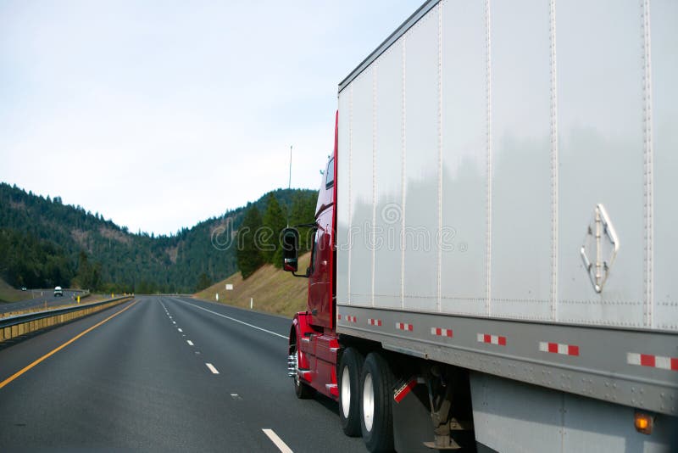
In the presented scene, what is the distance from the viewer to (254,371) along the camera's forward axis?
16.0 m

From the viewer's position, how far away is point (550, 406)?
4676mm

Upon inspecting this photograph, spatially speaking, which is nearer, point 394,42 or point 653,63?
point 653,63

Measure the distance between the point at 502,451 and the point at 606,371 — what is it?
1551mm

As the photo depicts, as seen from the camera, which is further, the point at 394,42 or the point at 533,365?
the point at 394,42

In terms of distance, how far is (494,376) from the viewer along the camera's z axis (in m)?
5.47

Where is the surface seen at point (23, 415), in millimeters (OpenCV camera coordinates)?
(-4395, 2625, 9922)

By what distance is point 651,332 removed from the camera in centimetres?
363

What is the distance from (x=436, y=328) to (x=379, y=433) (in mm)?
1927

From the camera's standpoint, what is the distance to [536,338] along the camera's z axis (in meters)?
4.68

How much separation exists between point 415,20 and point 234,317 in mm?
42216

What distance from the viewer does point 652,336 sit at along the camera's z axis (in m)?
3.62

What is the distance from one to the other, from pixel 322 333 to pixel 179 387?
3.62 meters

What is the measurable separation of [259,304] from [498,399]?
73.0 m

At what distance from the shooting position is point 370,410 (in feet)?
26.6

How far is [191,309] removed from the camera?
68.9 metres

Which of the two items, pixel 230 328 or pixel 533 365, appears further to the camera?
pixel 230 328

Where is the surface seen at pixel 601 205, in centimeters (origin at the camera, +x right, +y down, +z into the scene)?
(150, -12, 407)

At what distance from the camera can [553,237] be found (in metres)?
4.52

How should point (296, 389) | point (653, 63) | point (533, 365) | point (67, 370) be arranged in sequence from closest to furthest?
point (653, 63) < point (533, 365) < point (296, 389) < point (67, 370)

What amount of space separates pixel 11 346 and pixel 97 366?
269 inches

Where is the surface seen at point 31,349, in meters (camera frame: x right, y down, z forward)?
(-8.89, 3.54, 20.62)

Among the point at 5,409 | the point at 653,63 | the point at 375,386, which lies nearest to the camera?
the point at 653,63
